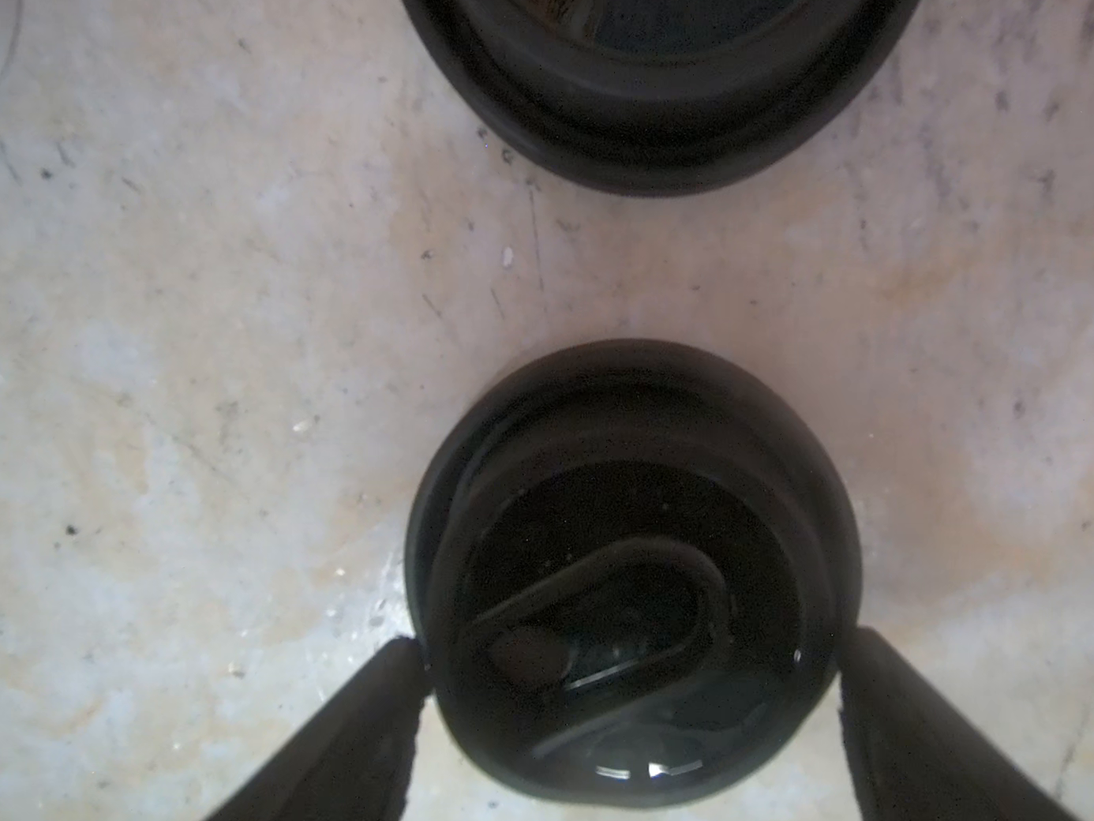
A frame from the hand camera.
width of the glossy black round plastic lid at pixel (644, 647) in scene (metres): 0.084
